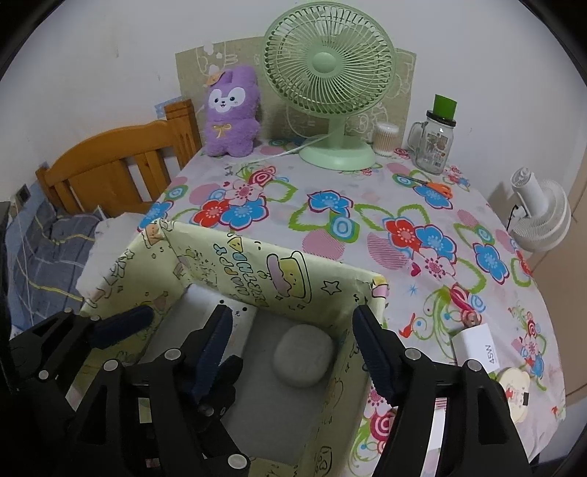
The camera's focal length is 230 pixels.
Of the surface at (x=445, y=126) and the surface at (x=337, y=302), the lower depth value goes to the surface at (x=337, y=302).
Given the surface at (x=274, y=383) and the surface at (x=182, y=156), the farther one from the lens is the surface at (x=182, y=156).
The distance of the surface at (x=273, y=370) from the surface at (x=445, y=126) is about 53 centimetres.
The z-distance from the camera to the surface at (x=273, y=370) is 17 centimetres.
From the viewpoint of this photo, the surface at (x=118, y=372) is 5 centimetres away.
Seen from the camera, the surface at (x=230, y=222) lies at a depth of 32 centimetres.
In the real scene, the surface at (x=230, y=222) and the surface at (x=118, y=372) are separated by 28 centimetres, point to point.
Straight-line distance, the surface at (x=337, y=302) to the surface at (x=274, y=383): 9 centimetres.
